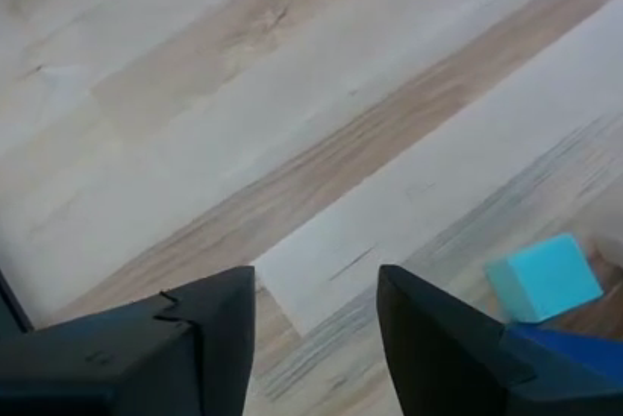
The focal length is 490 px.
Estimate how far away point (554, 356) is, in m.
0.066
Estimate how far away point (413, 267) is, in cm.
23.7
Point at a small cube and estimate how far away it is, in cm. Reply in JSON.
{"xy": [544, 281], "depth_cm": 20.8}
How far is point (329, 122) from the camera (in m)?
0.256
